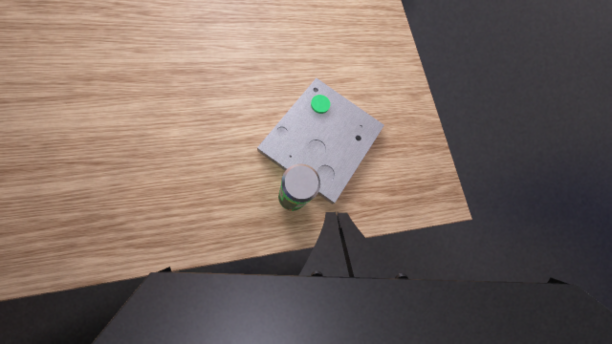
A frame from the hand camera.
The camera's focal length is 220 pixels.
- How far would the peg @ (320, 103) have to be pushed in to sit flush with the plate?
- 7 mm
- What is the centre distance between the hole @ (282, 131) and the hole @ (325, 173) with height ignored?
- 119 mm
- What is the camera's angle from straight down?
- 17°
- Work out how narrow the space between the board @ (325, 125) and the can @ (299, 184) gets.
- 7 mm
